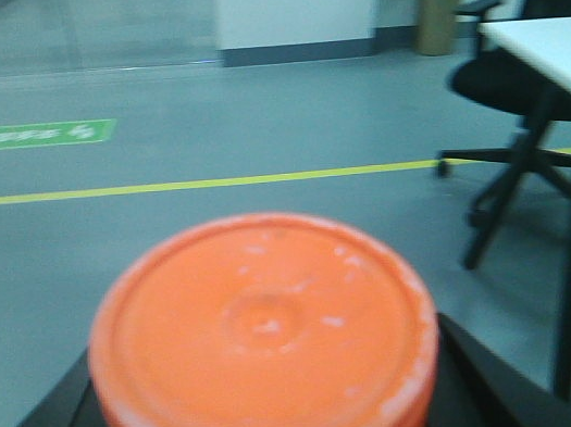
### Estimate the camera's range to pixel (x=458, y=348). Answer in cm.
9.4 cm

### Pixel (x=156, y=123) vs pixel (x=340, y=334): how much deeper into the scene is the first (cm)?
261.8 cm

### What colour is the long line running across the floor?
Yellow

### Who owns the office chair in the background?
I can't tell from the photo.

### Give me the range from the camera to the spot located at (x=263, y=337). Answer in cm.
7.6 cm

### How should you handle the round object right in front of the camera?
Grip it gently around its sides and keep it steady so it doesn't slip.

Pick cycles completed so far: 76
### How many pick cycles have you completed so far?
76 pick cycles

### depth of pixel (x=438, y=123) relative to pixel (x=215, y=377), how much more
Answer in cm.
253.4 cm

